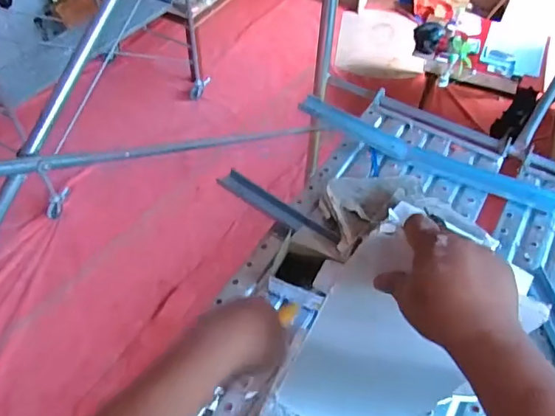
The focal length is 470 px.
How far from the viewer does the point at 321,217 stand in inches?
41.39

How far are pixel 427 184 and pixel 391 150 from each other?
0.13 metres

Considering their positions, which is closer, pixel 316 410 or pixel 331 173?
pixel 316 410

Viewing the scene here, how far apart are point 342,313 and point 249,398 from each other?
0.717ft

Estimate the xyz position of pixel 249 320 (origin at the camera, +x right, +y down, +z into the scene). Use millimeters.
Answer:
(-25, 98, 411)

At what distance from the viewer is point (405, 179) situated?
1131mm

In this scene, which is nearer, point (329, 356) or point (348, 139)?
point (329, 356)

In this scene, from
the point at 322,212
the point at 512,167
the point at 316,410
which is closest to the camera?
the point at 316,410

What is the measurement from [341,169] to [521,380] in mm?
865

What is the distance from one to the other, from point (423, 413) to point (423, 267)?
52.0 cm

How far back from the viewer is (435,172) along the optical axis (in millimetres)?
1168

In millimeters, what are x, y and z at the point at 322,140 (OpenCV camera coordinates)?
(161, -240, 1684)

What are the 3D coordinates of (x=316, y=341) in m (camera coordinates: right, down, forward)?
(0.069, 0.239, 0.848)

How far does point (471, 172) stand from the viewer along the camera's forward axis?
1.17 metres

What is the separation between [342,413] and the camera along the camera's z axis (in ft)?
2.66

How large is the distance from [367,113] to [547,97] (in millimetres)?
432

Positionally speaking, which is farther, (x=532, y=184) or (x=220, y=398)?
(x=532, y=184)

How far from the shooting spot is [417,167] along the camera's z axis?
117.1 centimetres

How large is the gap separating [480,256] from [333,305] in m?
0.50

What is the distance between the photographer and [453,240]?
39.4cm

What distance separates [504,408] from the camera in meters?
0.32

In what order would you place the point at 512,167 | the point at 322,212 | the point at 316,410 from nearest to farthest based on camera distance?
the point at 316,410 < the point at 322,212 < the point at 512,167

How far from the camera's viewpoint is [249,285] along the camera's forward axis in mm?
962
